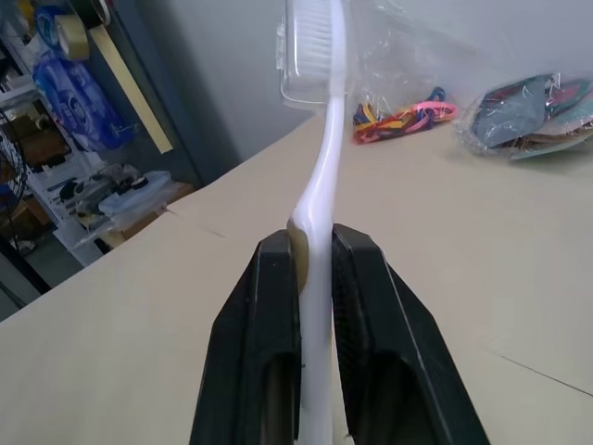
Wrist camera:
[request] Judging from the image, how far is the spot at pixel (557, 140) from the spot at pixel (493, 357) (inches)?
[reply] 10.6 in.
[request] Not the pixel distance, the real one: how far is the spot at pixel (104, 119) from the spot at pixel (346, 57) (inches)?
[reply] 49.8 in.
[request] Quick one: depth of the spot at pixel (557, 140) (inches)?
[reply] 14.7 in.
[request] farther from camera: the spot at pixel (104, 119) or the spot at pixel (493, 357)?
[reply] The spot at pixel (104, 119).
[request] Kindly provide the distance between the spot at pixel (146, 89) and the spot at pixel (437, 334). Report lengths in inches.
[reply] 43.0 in.
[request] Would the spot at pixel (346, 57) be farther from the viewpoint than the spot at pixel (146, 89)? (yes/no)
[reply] No.
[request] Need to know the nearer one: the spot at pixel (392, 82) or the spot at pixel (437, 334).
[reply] The spot at pixel (437, 334).
